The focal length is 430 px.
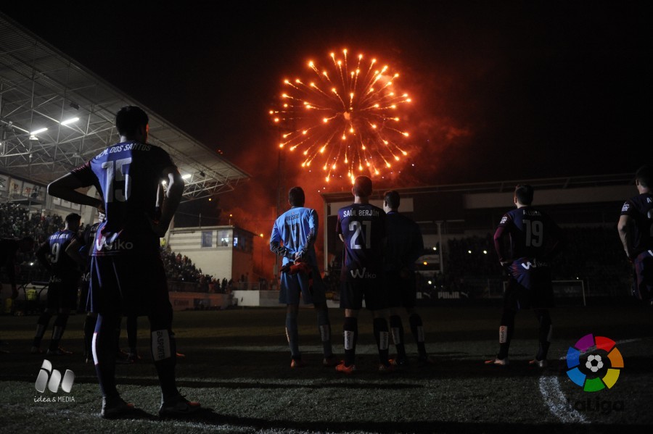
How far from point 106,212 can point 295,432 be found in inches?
80.3

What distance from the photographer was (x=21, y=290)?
60.2 feet

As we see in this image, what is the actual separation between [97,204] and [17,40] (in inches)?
876

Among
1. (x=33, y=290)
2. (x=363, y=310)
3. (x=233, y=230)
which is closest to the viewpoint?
(x=33, y=290)

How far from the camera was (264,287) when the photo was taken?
36250 millimetres

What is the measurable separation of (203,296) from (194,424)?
27.5m

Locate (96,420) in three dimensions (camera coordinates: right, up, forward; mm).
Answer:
(-1579, -1402, 2932)

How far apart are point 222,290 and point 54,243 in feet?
90.5

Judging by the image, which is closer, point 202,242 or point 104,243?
point 104,243

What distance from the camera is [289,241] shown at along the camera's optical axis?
5.73m

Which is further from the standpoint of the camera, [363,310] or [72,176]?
[363,310]

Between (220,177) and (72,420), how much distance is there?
36.8 metres

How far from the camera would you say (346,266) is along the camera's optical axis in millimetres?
5066

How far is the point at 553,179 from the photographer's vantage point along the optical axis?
110ft

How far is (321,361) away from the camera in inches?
218

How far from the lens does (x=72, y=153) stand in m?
29.1

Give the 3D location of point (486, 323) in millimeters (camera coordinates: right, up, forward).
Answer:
(4367, -2911, 11641)

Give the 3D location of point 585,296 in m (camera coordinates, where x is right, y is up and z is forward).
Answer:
(14.42, -4.45, 23.78)

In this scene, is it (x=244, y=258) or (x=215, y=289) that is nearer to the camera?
(x=215, y=289)

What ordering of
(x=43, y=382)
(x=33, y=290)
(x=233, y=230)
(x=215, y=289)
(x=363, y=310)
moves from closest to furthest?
(x=43, y=382)
(x=33, y=290)
(x=363, y=310)
(x=215, y=289)
(x=233, y=230)

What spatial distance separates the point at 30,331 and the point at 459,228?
106ft

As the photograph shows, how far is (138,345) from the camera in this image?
7762 millimetres

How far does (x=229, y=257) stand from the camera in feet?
141
